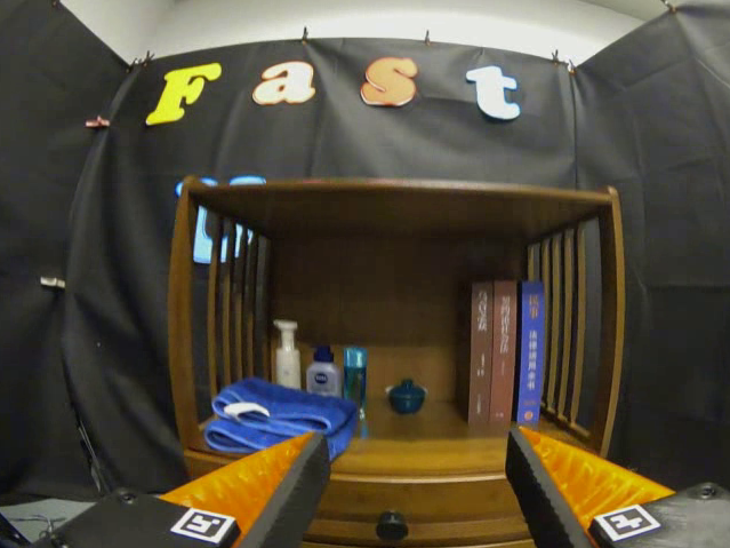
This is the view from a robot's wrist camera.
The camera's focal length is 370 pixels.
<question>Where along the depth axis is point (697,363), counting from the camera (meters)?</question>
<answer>It's 0.605 meters away.</answer>
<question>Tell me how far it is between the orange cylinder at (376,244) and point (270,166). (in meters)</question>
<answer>No orange cylinder in view, so I can't say.</answer>
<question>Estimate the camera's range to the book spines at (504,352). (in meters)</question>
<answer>0.542 meters from the camera.</answer>
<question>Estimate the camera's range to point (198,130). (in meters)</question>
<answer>That's 1.151 meters.</answer>
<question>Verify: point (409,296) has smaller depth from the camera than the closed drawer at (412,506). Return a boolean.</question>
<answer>false</answer>
